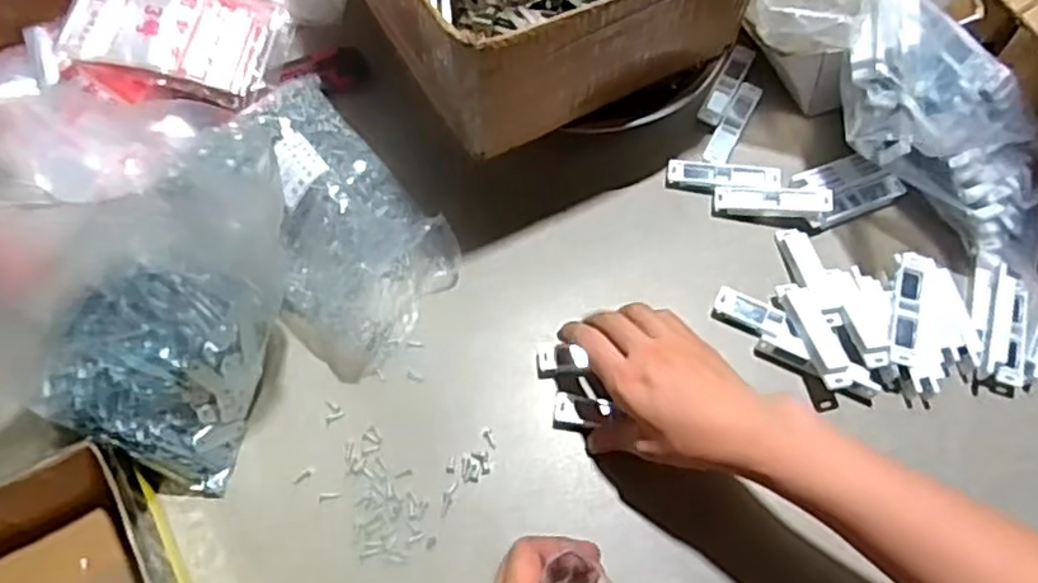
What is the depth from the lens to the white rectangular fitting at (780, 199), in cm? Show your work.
Edges: (711, 200), (833, 203)
Real size across the view: about 10.2 cm
Apparent size = sqrt((833 - 711)^2 + (203 - 200)^2) = 122 px
Focal length: about 760 px
Depth = focal length * real size / apparent size = 760 * 10.2 / 122 = 63.5 cm
